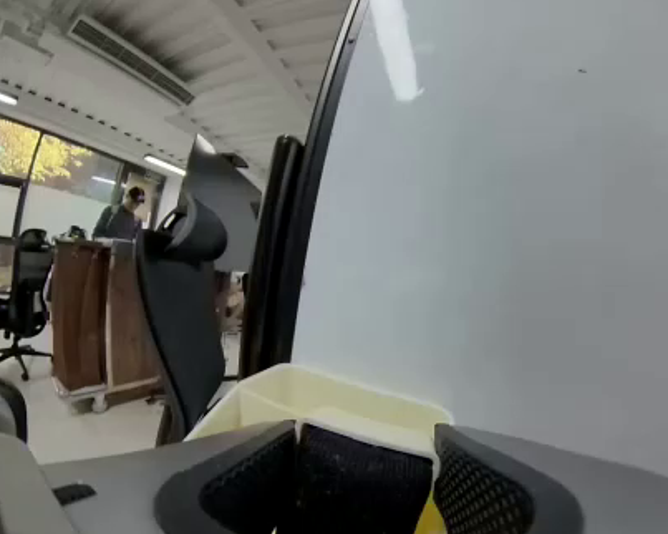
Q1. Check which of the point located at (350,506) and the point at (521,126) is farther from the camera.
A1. The point at (521,126) is the more distant one.

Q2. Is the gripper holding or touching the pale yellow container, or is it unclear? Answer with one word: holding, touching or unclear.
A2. Unclear

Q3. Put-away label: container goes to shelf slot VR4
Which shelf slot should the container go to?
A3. Slot VR4

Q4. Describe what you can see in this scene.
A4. The view shows an indoor office-like room with a large whitish panel filling the right side and a pale yellow container in front of it. On the left are dark office chairs, brown wooden furniture and a person standing in the background. Windows at the far left show yellow leaves outside.

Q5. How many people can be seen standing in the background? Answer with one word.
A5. One

